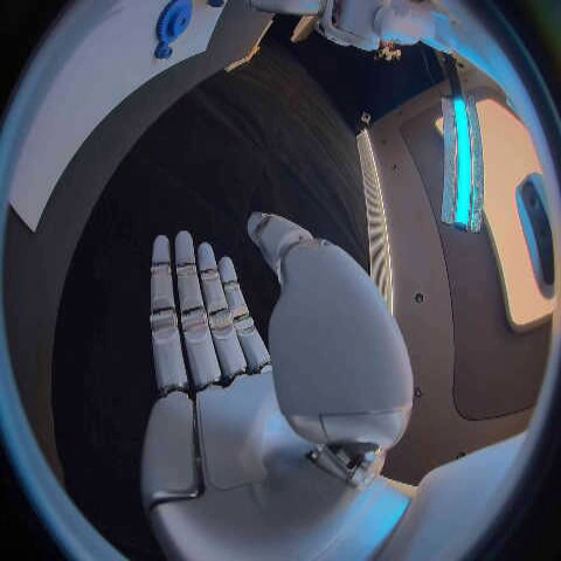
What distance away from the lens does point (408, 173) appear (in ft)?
3.908

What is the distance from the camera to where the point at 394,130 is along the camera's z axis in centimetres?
136.4

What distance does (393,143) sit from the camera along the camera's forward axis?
4.503 feet

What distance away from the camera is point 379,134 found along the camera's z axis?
1557mm
